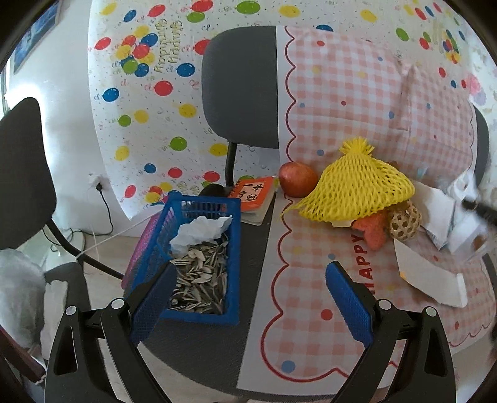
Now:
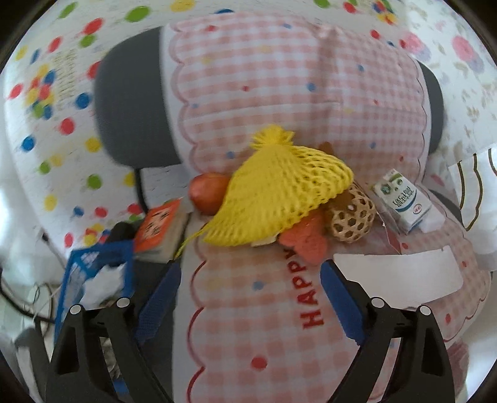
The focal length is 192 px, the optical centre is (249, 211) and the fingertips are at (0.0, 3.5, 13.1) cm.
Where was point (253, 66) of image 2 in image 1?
[351, 86]
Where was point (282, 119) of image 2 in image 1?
[365, 135]
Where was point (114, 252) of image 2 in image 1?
[218, 206]
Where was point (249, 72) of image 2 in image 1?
[347, 90]
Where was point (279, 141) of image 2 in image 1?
[362, 151]
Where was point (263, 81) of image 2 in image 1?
[357, 100]
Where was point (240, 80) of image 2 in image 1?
[340, 94]
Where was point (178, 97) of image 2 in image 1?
[289, 94]
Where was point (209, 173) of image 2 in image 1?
[297, 162]
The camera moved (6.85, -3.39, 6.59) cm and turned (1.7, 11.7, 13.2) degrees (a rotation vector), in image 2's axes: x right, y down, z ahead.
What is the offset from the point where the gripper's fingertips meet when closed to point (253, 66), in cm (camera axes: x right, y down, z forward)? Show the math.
In image 1: (351, 86)
Lens distortion: too large to triangulate
Estimated depth ≈ 22.6 cm
Right of the camera ≈ 0.4 cm
Down from the camera ≈ -21.5 cm
Offset = (right, down, depth) - fingertips = (0.4, -21.5, 22.6) - (0.0, 3.5, 13.1) = (0.4, -25.0, 9.5) cm
Between the fingers? no
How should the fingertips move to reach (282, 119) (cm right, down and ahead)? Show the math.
In image 1: (365, 135)
Lens distortion: too large to triangulate
Estimated depth ≈ 26.7 cm
Right of the camera ≈ 4.9 cm
Down from the camera ≈ -14.1 cm
Offset = (right, down, depth) - fingertips = (4.9, -14.1, 26.7) - (0.0, 3.5, 13.1) = (4.9, -17.6, 13.6) cm
Between the fingers? no
